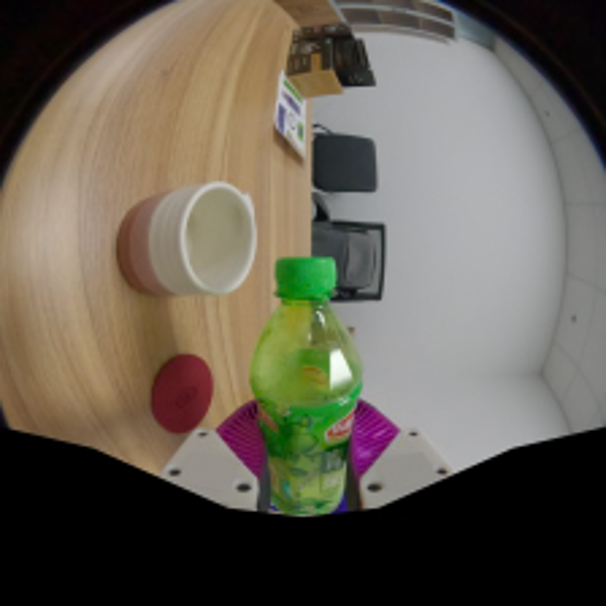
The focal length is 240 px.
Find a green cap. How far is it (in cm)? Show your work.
Pixel: (307, 274)
Endpoints: (277, 280), (336, 280)
Apparent size = 336 - 277 = 59 px
Physical size ≈ 2.5 cm
Depth = focal length · physical size / apparent size = 240 · 2.5 / 59 = 10.2 cm
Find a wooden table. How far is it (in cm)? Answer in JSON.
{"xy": [150, 136], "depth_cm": 12.6}
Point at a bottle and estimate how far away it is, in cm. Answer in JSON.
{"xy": [307, 380], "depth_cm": 9.1}
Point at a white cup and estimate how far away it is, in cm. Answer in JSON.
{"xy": [196, 236], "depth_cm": 18.6}
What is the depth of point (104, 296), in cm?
12.4
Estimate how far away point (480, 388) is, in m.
1.259
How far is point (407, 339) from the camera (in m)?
1.548
